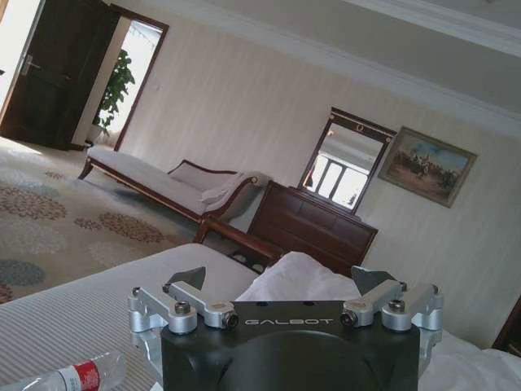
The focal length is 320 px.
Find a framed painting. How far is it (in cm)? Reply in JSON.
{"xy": [426, 163], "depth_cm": 340.5}
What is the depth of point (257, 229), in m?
3.33
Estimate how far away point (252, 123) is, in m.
3.83
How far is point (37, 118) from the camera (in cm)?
393.8
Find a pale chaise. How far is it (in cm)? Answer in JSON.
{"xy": [168, 180], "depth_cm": 358.8}
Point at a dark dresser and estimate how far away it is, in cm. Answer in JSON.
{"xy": [314, 229], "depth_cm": 320.1}
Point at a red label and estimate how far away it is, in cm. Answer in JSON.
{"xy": [88, 375], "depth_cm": 55.4}
